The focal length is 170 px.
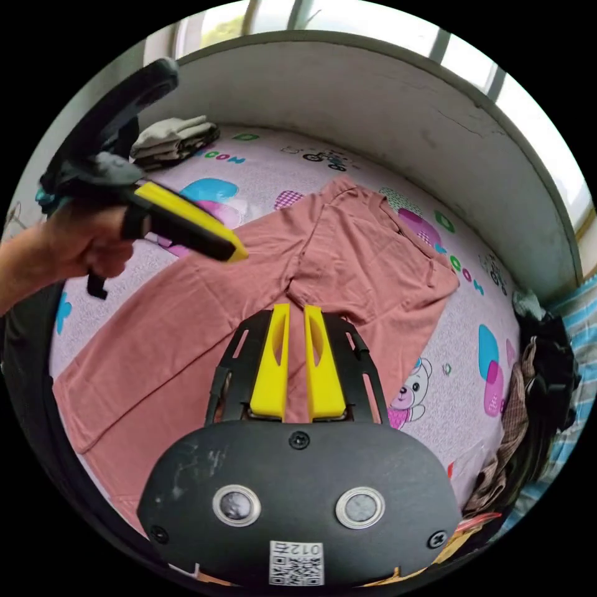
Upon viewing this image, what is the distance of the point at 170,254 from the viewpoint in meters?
0.23

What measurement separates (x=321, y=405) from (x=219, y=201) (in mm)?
371

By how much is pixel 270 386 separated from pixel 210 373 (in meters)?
0.15

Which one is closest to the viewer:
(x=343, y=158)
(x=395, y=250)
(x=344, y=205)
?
(x=395, y=250)

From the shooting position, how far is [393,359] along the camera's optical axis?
20.9 centimetres

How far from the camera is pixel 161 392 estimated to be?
0.16 meters

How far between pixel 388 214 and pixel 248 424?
43.2cm

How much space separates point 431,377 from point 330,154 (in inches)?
26.23

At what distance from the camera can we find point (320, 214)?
0.942 ft

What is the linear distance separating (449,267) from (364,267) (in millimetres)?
244

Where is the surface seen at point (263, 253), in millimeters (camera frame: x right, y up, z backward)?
(-50, 74, -246)

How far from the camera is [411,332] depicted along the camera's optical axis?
0.740 ft

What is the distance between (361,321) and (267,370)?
0.574 feet

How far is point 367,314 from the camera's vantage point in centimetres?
22.1

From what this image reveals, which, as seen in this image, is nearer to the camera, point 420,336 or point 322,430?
point 322,430

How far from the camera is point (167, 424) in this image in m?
0.14

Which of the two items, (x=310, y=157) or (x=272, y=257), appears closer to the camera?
(x=272, y=257)

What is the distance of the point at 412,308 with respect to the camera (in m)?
0.24

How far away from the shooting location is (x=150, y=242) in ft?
0.77

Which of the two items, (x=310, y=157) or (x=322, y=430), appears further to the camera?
(x=310, y=157)

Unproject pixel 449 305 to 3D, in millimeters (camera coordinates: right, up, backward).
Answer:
(309, -4, -274)

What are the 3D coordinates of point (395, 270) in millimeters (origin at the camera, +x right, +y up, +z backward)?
(165, 56, -265)

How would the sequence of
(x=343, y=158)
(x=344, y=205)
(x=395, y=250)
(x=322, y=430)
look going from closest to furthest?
(x=322, y=430) → (x=395, y=250) → (x=344, y=205) → (x=343, y=158)
